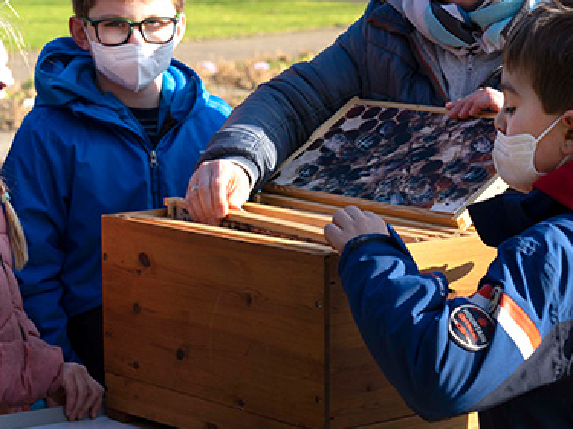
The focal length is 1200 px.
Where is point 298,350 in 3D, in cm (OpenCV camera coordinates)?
(2, 25, 219)

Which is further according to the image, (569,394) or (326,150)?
(326,150)

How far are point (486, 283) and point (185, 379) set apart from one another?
0.76 metres

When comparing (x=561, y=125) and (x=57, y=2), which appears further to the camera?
(x=57, y=2)

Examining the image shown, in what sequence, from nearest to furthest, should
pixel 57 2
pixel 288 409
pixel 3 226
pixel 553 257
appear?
pixel 553 257, pixel 288 409, pixel 3 226, pixel 57 2

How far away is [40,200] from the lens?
2.95m

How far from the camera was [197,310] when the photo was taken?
2.35 metres

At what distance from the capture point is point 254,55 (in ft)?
43.8

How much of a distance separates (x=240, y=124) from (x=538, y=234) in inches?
36.8

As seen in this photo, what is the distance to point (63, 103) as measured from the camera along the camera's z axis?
9.84 feet

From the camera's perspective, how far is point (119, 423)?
8.42 feet

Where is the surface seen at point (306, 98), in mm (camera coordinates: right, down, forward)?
(46, -272, 2814)

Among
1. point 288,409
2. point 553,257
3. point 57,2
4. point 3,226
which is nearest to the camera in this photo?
point 553,257

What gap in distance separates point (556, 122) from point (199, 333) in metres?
0.80

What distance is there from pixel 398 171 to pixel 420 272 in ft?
1.50

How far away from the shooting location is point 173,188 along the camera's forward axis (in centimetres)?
305

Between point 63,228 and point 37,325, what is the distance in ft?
0.85

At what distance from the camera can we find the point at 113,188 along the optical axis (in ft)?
9.80

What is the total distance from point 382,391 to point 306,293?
0.27 m

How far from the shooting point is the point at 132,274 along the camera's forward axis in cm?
246

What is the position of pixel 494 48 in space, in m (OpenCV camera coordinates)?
(0.45, -0.36, 2.61)

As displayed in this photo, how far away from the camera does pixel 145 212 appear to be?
256 centimetres

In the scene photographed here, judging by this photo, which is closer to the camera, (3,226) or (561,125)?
(561,125)
